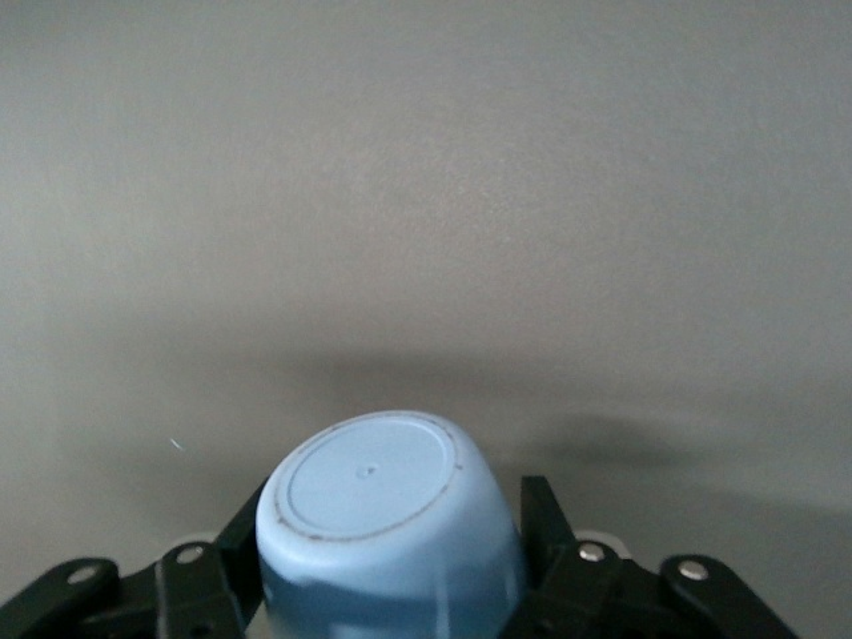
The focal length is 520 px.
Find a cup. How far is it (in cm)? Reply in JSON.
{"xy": [389, 539], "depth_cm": 10.2}
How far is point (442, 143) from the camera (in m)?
0.225
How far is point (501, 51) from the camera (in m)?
0.210
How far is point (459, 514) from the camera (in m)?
0.108
